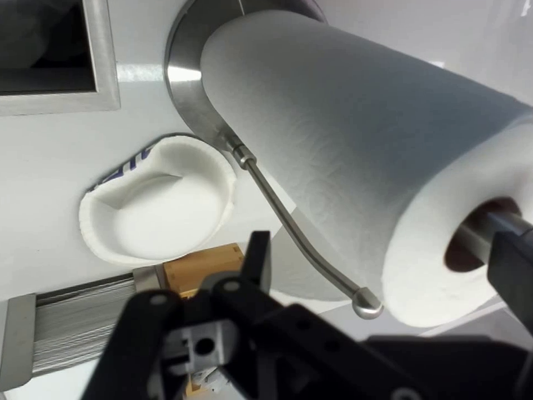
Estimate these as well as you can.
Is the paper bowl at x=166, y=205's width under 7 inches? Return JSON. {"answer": true}
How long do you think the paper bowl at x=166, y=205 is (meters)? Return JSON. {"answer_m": 0.158}
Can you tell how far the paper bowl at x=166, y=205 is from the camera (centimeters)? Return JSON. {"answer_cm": 38.8}
